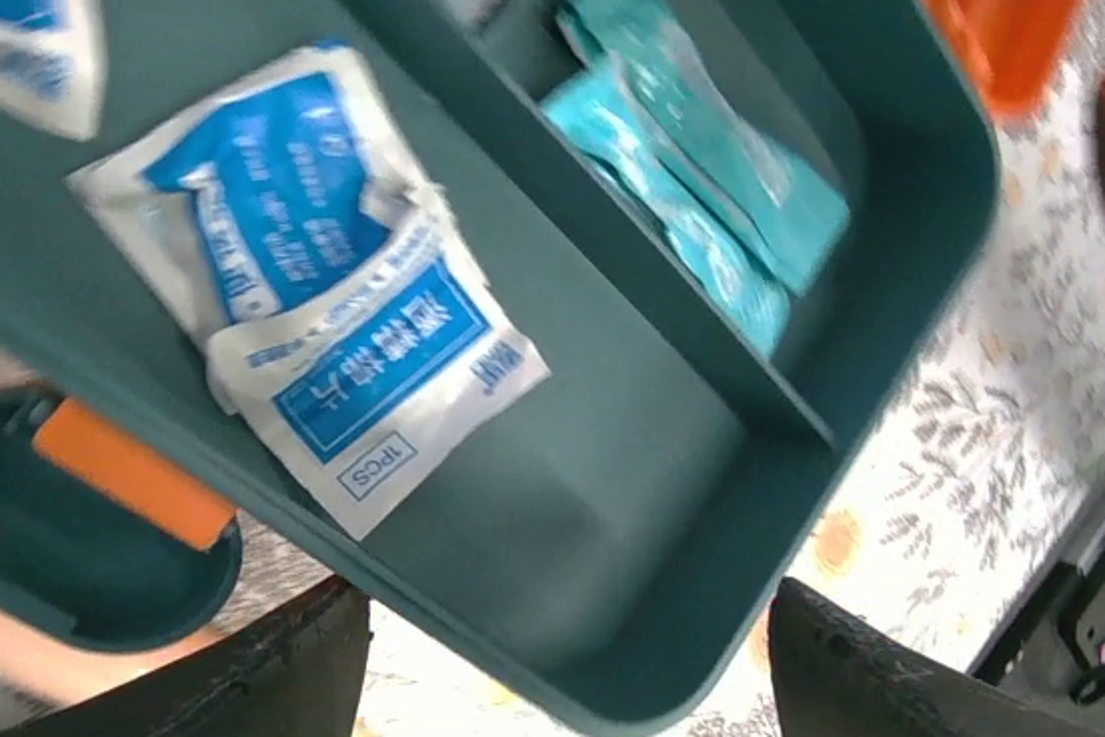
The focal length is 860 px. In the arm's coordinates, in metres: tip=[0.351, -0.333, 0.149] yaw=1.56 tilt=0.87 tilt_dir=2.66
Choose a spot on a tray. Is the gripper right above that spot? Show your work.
Tray: at (585, 551)
Spot straight below the gripper: (497, 563)
Offset right in the image ≈ 0.019 m
Offset up in the image ≈ 0.001 m
Image right, in the arm's axes = (cos(yaw), sin(yaw)) = (cos(1.56), sin(1.56)) = (0.011, 1.000)
Image up, in the arm's axes = (-sin(yaw), cos(yaw)) = (-1.000, 0.011)
Move = offset right * image right + offset up * image up = 0.019 * (0.011, 1.000) + 0.001 * (-1.000, 0.011) = (-0.001, 0.019) m
Goal = tip + move = (0.351, -0.333) + (-0.001, 0.019) = (0.350, -0.314) m
Distance to move = sqrt((-0.001)^2 + 0.019^2) = 0.019 m
Lined up (within 0.02 m)? 0.019 < 0.02, so yes
